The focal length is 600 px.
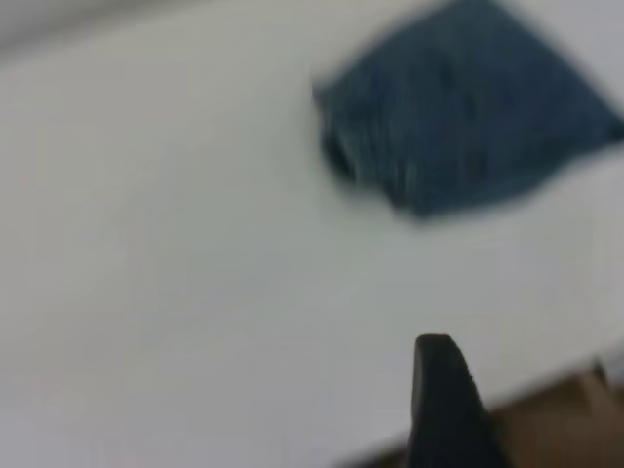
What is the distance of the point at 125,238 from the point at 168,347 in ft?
0.39

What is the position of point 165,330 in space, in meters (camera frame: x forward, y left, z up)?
(0.500, 0.128, -0.075)

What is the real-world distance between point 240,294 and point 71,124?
28.7 cm

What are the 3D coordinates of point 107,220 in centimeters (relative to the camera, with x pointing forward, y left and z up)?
(56.5, 19.8, 1.9)

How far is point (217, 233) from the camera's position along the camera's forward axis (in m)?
0.54

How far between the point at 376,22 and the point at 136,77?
0.893 feet

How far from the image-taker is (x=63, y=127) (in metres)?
0.64

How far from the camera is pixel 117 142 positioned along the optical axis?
0.62 meters

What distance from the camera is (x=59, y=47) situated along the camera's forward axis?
27.76 inches

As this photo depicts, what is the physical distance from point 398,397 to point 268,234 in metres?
0.18

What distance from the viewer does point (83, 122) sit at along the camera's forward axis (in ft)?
2.10

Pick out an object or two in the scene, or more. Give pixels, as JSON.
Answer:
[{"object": "pants", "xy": [468, 127]}]

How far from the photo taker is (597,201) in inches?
20.68

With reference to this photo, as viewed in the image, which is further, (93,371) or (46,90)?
(46,90)

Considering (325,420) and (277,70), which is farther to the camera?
(277,70)

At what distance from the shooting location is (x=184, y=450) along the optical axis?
1.488 ft

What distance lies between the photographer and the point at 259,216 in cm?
54.8
